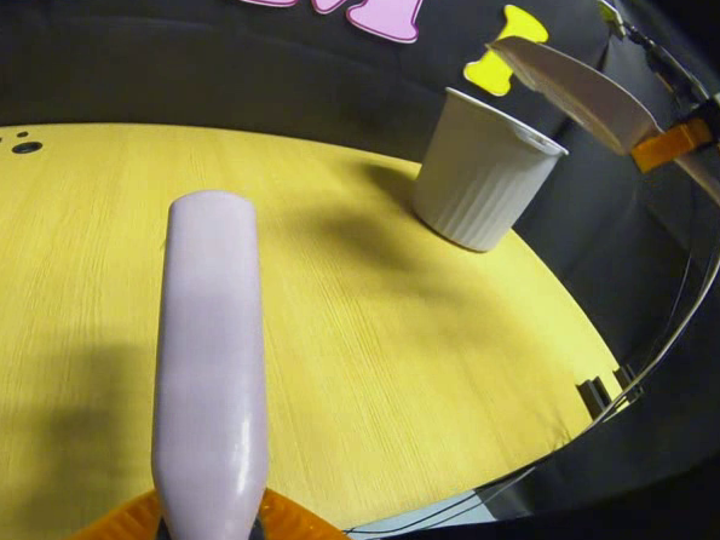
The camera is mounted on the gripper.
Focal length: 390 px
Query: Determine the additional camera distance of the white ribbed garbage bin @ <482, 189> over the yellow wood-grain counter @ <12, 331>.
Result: 38 cm
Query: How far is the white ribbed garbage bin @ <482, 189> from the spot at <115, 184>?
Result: 55 cm
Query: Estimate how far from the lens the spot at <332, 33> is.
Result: 63 cm
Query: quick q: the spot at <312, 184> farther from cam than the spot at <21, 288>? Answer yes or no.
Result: Yes
